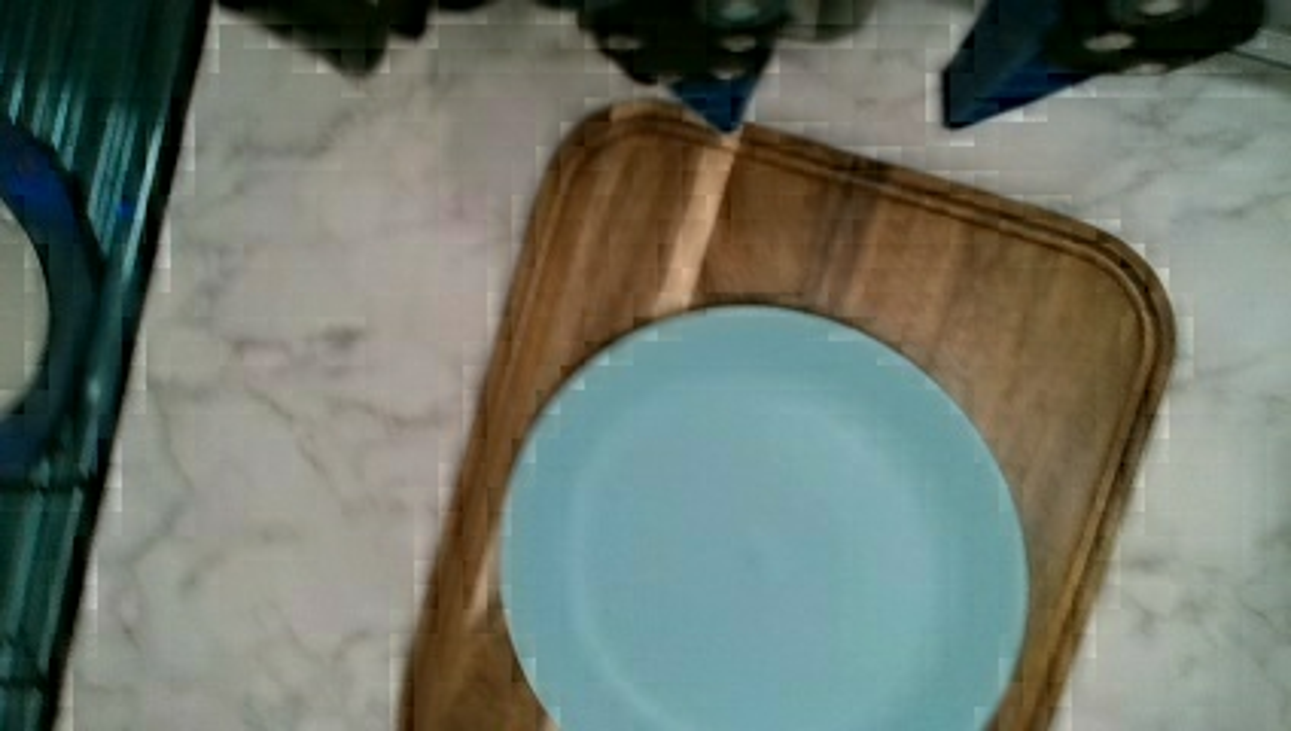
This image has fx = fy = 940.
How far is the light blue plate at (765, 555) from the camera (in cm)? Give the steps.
Real size ≈ 24.4 cm
Opposite edges: (506, 519), (1015, 519)
Size in the image = 1015 - 506 = 509 px
Depth = focal length × real size / size in the image = 940 × 24.4 / 509 = 45.1 cm
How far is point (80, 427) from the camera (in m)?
0.54
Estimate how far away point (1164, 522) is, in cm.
46.0
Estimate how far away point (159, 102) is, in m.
0.52
